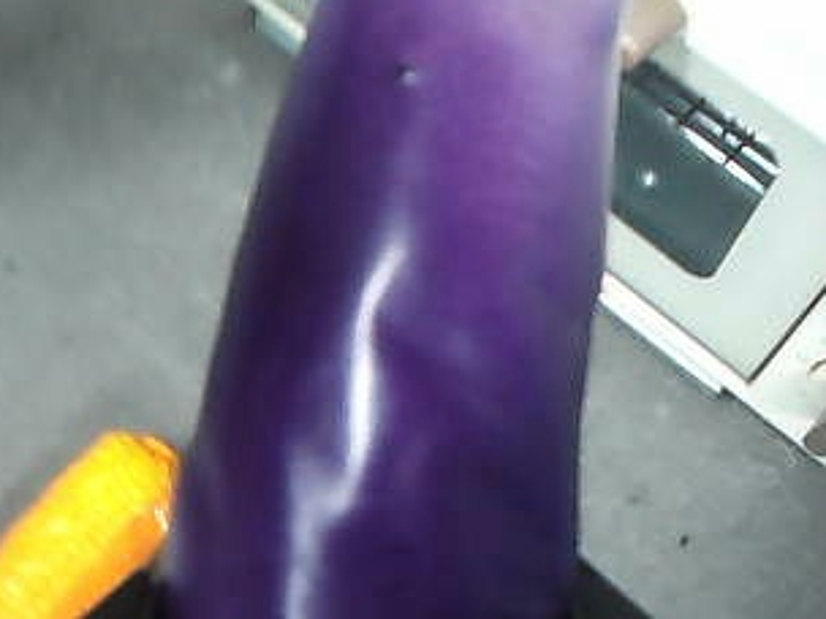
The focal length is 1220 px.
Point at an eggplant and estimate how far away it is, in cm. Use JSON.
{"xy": [368, 566], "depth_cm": 9.2}
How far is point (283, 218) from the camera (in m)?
0.105
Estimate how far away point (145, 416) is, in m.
0.498
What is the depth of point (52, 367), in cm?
50.6
